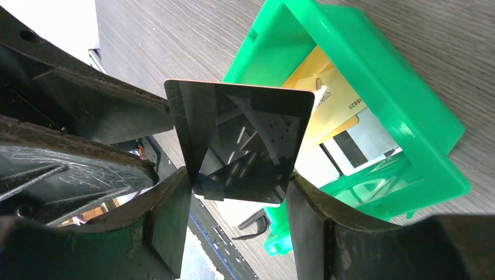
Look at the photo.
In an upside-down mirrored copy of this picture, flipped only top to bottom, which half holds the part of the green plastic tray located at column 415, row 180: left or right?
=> Right.
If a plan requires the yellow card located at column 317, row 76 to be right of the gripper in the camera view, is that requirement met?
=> Yes.
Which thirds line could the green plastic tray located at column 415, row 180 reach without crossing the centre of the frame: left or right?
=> Right.
